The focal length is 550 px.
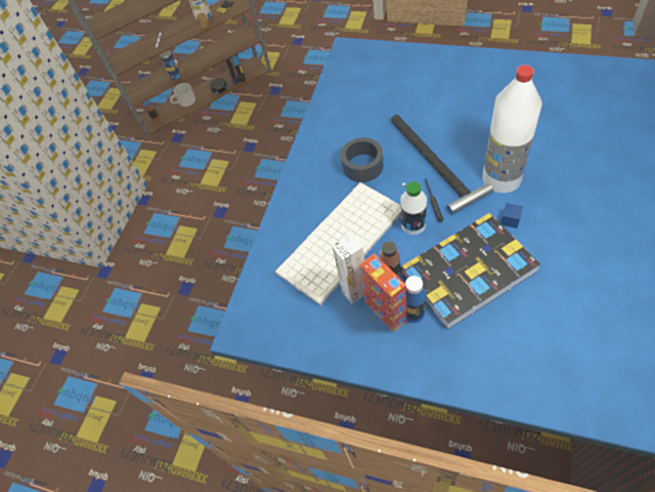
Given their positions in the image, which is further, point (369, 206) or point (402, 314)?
point (369, 206)

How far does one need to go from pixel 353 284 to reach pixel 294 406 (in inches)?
36.88

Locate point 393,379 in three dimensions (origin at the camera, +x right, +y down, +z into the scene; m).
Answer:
(0.127, 0.257, 1.055)

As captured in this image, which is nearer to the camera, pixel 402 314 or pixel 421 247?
pixel 402 314

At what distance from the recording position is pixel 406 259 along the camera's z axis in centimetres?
119.2

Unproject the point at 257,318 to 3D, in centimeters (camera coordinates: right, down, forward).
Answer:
(-14.9, 15.3, 116.3)

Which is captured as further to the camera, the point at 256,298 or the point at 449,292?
the point at 256,298

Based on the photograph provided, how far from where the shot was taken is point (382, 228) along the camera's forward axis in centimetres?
122.8

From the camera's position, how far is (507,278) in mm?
1105

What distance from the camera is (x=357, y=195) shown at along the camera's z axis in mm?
1282

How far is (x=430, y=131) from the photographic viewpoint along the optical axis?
4.532 feet

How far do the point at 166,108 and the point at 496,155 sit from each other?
2.06 meters

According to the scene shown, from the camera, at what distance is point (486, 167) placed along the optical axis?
4.036ft

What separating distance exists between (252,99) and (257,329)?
1.84 metres

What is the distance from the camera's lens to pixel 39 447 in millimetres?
1924

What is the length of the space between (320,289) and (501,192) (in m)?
0.47

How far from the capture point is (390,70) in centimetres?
152.1
